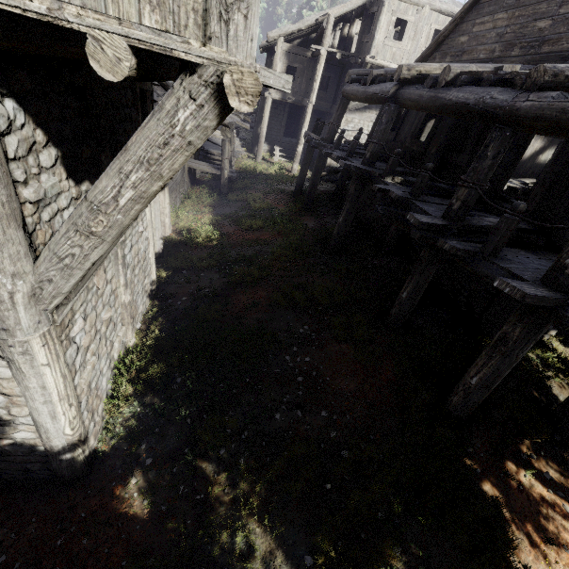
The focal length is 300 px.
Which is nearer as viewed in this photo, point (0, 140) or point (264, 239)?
point (0, 140)

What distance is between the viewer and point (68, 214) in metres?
4.03

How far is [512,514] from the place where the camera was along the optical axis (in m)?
4.52

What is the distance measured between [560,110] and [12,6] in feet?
20.4

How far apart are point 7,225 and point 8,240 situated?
14 cm

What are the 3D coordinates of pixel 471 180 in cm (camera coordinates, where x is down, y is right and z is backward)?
(-196, 351, -568)

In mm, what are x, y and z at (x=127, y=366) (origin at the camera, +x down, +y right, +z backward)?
(1736, -3305, -6336)

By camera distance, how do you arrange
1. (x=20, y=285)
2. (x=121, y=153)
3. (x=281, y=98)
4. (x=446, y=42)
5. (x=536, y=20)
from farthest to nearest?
1. (x=281, y=98)
2. (x=446, y=42)
3. (x=536, y=20)
4. (x=20, y=285)
5. (x=121, y=153)

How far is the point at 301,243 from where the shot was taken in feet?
35.8

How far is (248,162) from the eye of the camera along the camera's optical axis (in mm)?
22965

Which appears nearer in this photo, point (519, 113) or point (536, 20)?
point (519, 113)

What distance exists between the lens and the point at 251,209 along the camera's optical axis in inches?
599

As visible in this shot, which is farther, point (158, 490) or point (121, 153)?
point (158, 490)

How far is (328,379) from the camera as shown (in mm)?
6004

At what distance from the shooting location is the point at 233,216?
14.5 m

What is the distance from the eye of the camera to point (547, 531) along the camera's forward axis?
4.55 m

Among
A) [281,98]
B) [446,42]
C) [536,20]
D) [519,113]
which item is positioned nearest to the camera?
[519,113]

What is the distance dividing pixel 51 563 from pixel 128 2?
6516 millimetres

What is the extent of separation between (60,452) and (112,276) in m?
2.92

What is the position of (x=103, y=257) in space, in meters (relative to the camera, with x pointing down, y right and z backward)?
(-0.35, -2.34, -3.89)

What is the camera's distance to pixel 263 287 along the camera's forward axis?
894 cm

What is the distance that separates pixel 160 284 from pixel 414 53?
1890 centimetres

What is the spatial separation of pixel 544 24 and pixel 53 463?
43.6 ft
